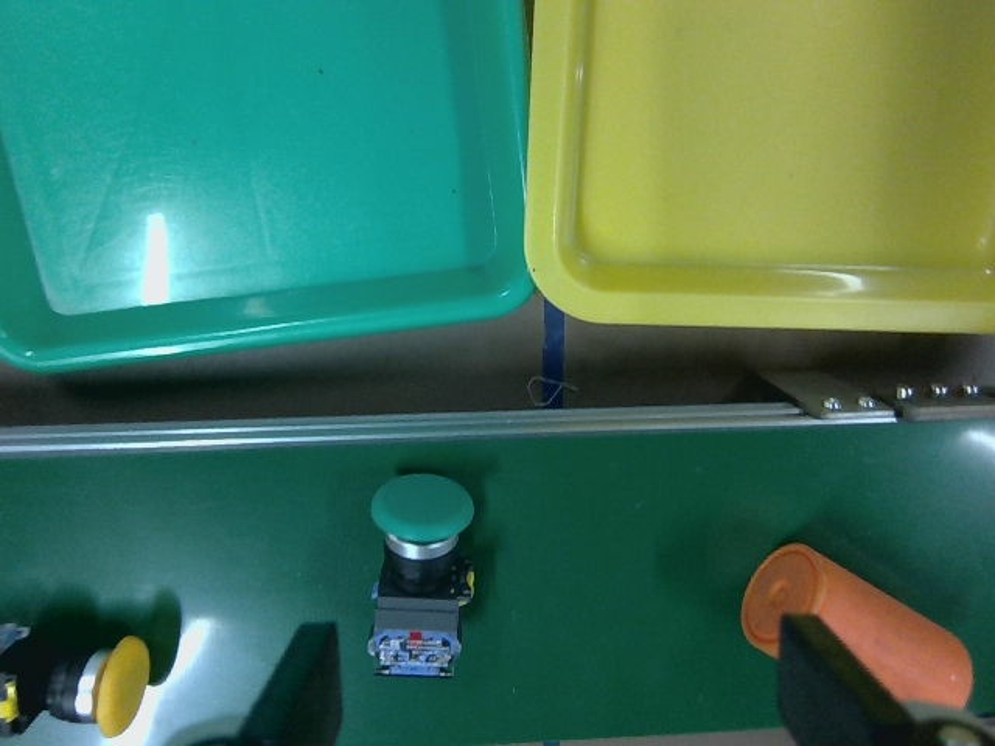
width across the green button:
1.5 in.
